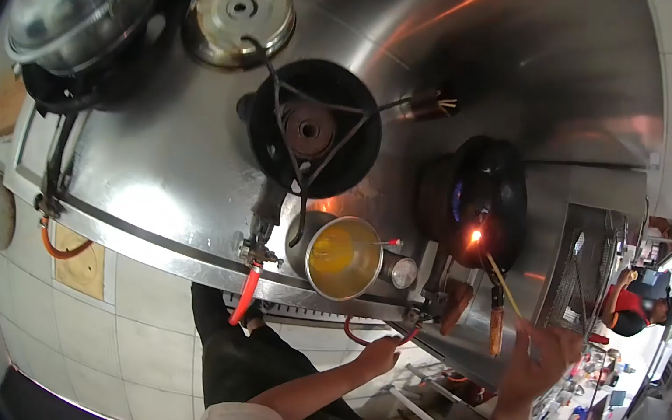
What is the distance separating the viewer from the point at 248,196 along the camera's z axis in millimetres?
459

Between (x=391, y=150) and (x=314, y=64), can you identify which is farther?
(x=391, y=150)

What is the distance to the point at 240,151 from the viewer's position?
44.4 centimetres

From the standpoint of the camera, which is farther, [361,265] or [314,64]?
[361,265]

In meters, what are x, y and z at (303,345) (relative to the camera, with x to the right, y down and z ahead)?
(-0.166, 0.639, 1.159)

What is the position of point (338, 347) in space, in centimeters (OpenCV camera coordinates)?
(-0.1, 67.1, 119.4)

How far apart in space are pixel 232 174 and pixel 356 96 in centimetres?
25.0

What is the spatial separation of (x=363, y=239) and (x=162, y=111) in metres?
0.449

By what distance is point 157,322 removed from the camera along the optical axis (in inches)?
37.23

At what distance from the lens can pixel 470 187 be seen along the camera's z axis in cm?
50.5

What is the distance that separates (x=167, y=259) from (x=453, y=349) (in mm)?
948

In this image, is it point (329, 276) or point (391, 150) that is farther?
point (391, 150)

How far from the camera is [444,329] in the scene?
68.7cm

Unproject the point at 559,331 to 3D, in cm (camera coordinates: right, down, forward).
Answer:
(22.9, 13.0, 18.6)

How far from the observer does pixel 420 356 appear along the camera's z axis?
5.948 ft

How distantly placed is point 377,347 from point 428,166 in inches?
16.03

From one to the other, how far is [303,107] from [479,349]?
3.162ft

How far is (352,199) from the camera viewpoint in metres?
0.549

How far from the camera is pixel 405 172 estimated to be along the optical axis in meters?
0.577

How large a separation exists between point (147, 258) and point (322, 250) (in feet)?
1.085

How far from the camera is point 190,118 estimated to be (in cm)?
40.3
